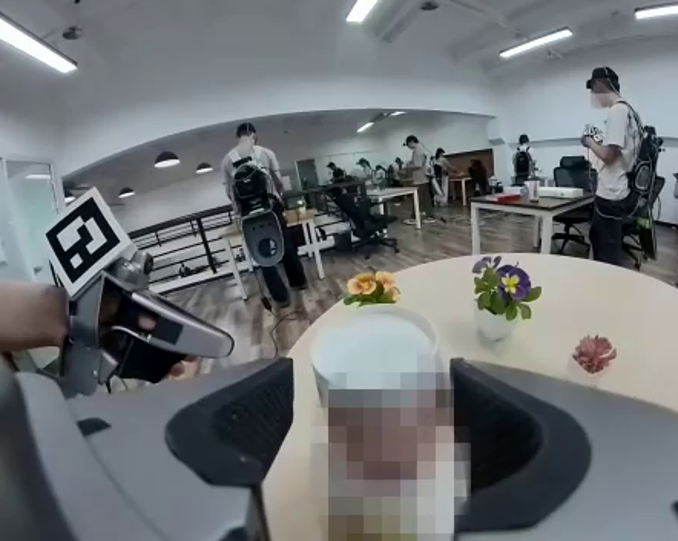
If I drew a straight line from pixel (250,376) to pixel (384,124), how long would it be? Measure in metres. Round it. The distance separating pixel (250,376) and pixel (384,124) is roughly 5.7 meters.
If I drew a straight line from pixel (253,98) to pixel (525,86), how long would it be? Measure in metres. Round it. The distance separating pixel (253,98) and pixel (525,86) is roughly 5.0 meters.
If I drew a straight line from pixel (361,132) to pixel (566,278), how long would it be? Measure in metres. Round it. The distance separating pixel (361,132) and pixel (566,278) is roughly 5.2 meters.
Which is nearer to us in this shot, pixel (398,69) or pixel (384,124)? Checking pixel (398,69) against pixel (384,124), the one with less depth is pixel (398,69).
In this picture, how far from the camera is pixel (566,278)? Measure in metres. Round it. The camera sees pixel (566,278) at a depth of 0.5 meters.
